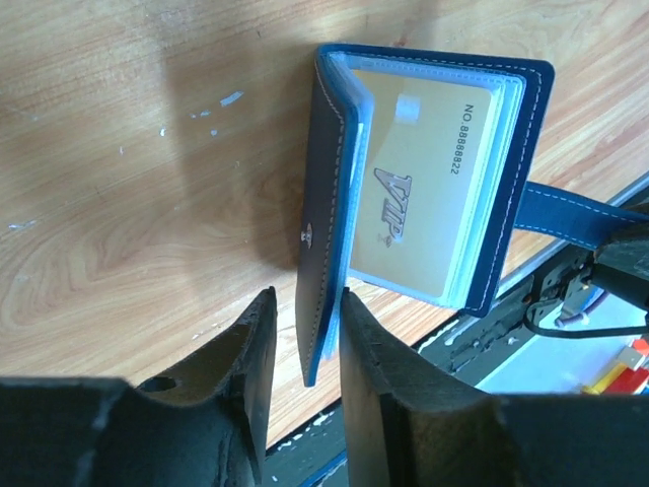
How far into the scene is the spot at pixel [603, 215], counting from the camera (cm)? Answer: 15.6 cm.
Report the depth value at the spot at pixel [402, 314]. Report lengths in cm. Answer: 28.9 cm.
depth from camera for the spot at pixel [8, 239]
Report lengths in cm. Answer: 13.2 cm.
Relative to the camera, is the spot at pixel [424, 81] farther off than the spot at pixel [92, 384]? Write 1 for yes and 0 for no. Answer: 1
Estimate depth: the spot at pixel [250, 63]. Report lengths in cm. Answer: 15.2 cm.
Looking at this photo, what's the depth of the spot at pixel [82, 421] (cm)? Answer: 3.1 cm.
